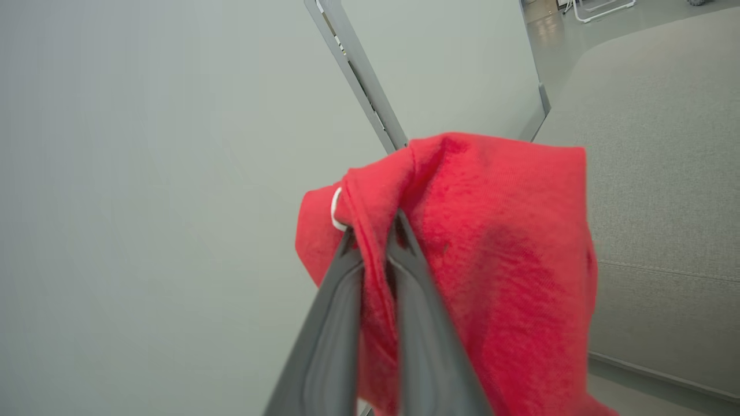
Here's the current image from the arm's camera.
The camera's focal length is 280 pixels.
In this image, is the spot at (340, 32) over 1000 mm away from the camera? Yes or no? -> no
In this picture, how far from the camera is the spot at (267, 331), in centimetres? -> It's about 49.5 cm away.
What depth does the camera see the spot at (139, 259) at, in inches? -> Close to 14.4 in.
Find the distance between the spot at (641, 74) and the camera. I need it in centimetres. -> Maybe 58.9 cm.
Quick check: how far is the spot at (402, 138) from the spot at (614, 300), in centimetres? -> About 49.6 cm, straight-line.
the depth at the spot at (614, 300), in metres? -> About 0.392 m from the camera.
